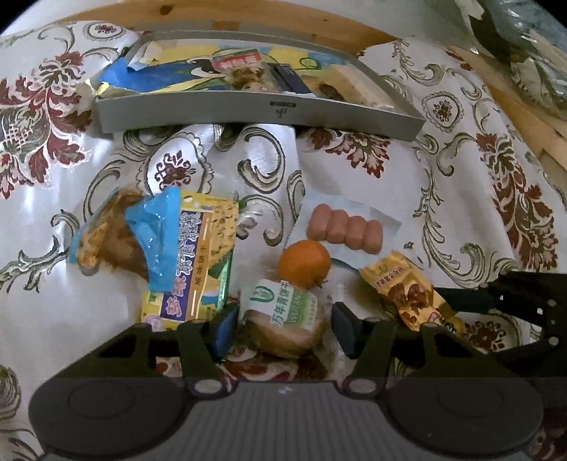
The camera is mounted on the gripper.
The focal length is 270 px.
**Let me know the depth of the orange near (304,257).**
168 millimetres

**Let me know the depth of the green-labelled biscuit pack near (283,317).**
140 millimetres

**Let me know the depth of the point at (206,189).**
184 millimetres

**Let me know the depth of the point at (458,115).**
274 millimetres

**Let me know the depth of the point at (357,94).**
276 millimetres

